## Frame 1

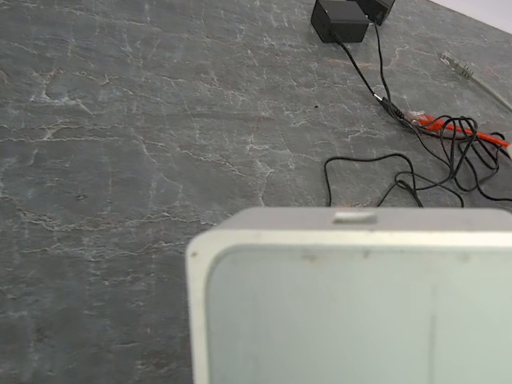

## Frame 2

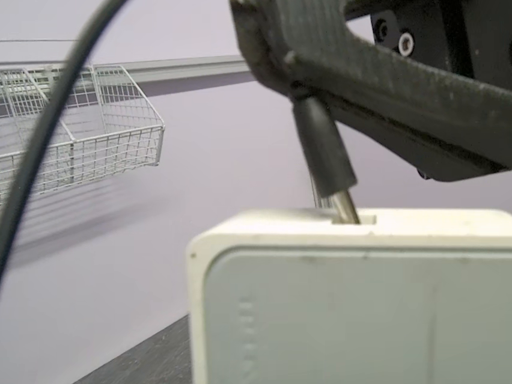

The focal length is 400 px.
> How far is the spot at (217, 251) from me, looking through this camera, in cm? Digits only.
7.5
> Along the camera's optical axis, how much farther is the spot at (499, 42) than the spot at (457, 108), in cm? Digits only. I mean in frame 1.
10.6
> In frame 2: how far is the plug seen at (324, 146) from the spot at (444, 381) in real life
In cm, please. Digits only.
4.6
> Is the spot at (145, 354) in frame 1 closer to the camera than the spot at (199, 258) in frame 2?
No.
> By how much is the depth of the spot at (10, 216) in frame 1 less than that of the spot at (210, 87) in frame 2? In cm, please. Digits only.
56.0
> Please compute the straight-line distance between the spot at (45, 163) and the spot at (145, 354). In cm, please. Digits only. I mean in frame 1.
12.9
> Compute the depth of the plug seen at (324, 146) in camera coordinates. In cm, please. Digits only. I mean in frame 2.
7.9
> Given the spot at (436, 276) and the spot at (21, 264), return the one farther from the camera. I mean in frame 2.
spot at (21, 264)
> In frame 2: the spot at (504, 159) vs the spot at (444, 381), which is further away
spot at (504, 159)
